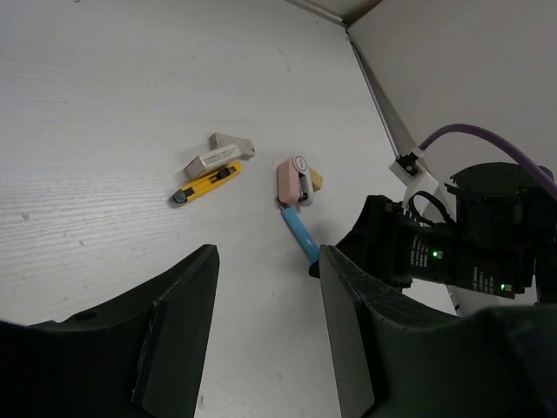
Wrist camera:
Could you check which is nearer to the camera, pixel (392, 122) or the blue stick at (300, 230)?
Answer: the blue stick at (300, 230)
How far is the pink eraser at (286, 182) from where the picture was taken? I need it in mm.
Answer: 419 millimetres
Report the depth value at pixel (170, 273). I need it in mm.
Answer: 107 millimetres
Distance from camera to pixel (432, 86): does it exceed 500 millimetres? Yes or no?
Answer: yes
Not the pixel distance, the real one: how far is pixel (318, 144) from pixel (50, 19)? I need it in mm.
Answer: 353 millimetres
